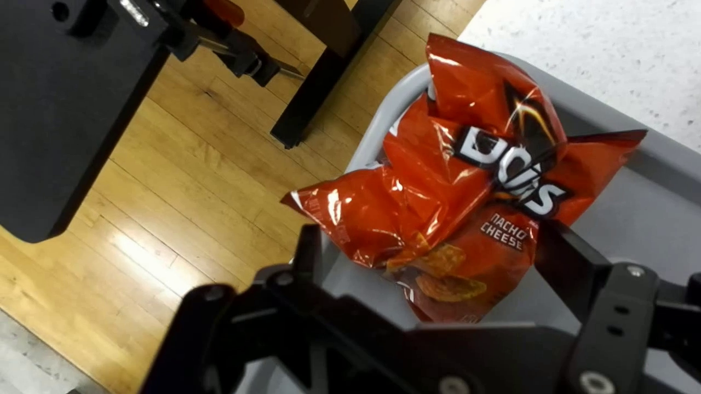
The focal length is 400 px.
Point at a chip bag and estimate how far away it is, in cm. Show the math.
Pixel: (431, 216)
Edges: (376, 268), (538, 88)
Size in the image = √((538 − 376)² + (268 − 88)²) = 242 px
Actual size ≈ 10.3 cm
Distance = focal length × actual size / size in the image = 400 × 10.3 / 242 = 17.0 cm
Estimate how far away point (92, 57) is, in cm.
25.7
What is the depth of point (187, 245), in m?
1.24
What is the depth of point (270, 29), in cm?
109.6
